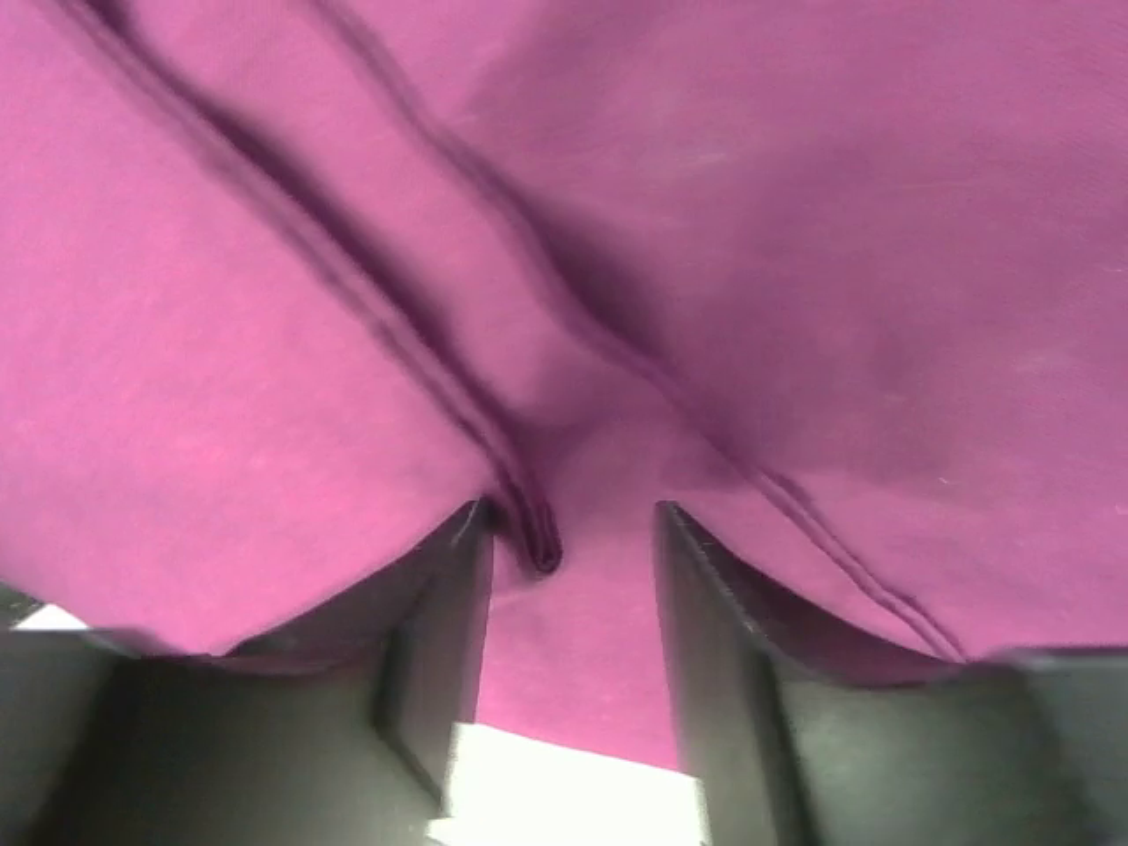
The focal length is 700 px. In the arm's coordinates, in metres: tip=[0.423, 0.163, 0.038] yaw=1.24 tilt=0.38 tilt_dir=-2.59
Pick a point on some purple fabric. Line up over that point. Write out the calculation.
Purple fabric: at (358, 268)
Spot straight below the gripper: (601, 452)
Gap right in the picture ≈ -0.056 m
Gap up in the picture ≈ 0.042 m
Picture right, in the arm's axes = (cos(yaw), sin(yaw)) = (cos(1.24), sin(1.24)) = (0.325, 0.946)
Picture up, in the arm's axes = (-sin(yaw), cos(yaw)) = (-0.946, 0.325)
Move = gap right · picture right + gap up · picture up = -0.056 · (0.325, 0.946) + 0.042 · (-0.946, 0.325) = (-0.058, -0.039) m
New position = tip + move = (0.423, 0.163) + (-0.058, -0.039) = (0.365, 0.124) m
Distance to move = √((-0.058)² + (-0.039)²) = 0.070 m
Already lined up (within 0.02 m)? 0.070 ≥ 0.02, so no
